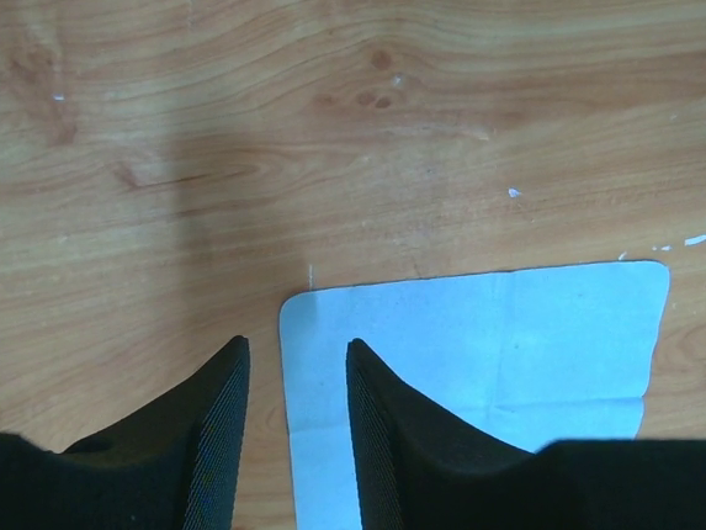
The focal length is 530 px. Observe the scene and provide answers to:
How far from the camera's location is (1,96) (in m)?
0.132

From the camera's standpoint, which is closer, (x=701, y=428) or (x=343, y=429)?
(x=343, y=429)

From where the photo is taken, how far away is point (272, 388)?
0.587ft

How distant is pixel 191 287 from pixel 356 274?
0.052 meters

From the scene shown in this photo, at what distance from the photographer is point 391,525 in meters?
0.071

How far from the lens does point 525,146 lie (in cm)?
16.7

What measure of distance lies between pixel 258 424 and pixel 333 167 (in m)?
0.093

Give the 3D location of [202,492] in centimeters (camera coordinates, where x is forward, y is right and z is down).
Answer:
(7.4, -2.2, 3.3)

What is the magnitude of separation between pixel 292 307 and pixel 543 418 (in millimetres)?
108

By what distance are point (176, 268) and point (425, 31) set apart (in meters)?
0.098

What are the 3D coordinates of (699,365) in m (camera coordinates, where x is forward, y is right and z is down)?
(0.212, 0.130, 0.038)

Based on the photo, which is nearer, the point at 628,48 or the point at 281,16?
the point at 281,16

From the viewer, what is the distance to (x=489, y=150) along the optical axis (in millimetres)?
165

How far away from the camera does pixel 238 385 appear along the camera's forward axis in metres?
0.113

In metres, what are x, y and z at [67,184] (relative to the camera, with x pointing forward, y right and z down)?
(0.143, -0.081, -0.023)

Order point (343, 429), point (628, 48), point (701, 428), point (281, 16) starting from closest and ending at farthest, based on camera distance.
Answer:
point (281, 16)
point (628, 48)
point (343, 429)
point (701, 428)

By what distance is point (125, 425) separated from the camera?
80mm

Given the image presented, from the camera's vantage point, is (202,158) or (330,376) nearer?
(202,158)

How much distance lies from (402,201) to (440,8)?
0.176 ft

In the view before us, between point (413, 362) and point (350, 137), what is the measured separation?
0.080m

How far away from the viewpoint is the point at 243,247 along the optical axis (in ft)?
0.524

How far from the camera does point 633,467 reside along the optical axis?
34 millimetres

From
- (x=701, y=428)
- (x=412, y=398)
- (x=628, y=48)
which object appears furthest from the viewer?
(x=701, y=428)
